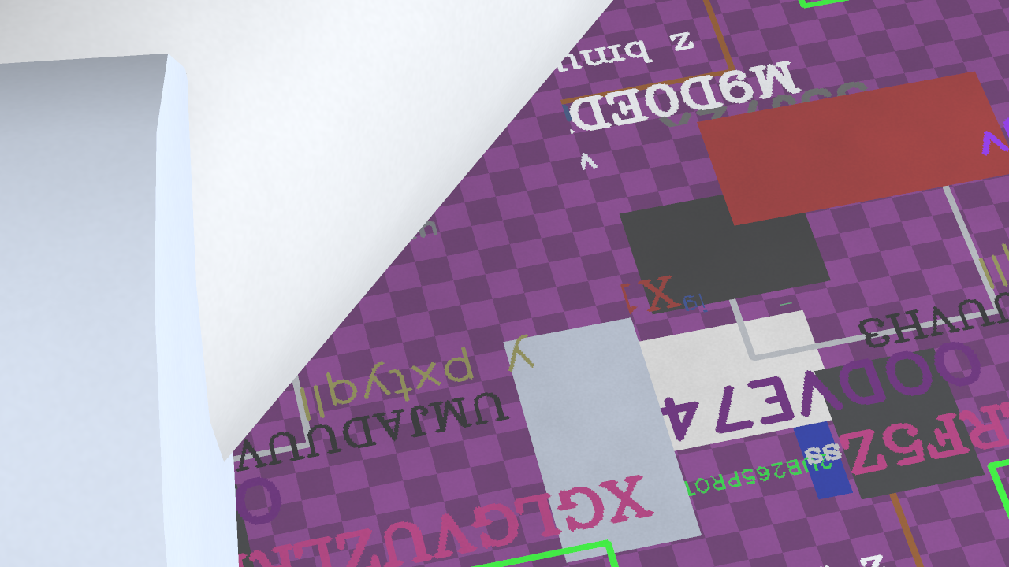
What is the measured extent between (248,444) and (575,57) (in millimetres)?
173

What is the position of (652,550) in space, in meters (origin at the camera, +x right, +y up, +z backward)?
(0.040, -0.072, -0.797)

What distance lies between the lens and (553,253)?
86.3 centimetres

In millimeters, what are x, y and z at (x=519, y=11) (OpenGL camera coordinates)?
(2, 32, -351)

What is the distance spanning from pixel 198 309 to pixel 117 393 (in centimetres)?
4.9

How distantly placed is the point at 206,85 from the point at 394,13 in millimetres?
31

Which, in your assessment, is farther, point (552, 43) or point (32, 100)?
point (552, 43)

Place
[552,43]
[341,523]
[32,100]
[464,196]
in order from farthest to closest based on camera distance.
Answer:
[464,196] > [341,523] > [552,43] > [32,100]

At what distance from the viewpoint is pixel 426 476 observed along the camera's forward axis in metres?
0.81

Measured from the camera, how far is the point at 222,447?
12.47 inches

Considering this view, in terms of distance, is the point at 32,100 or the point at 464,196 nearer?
the point at 32,100

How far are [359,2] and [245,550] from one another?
489 mm

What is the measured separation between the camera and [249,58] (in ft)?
1.02

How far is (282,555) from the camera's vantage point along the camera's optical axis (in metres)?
0.80

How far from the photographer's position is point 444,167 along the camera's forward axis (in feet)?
1.13

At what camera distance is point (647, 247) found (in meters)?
0.86

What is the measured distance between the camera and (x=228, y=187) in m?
0.30

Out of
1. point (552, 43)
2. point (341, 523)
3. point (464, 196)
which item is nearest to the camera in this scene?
point (552, 43)

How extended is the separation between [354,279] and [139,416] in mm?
84

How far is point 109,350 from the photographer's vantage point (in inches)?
9.91

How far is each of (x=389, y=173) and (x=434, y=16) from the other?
0.062ft

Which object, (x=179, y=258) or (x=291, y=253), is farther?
(x=291, y=253)

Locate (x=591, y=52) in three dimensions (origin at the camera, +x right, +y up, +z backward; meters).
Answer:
(0.027, 0.071, -0.914)
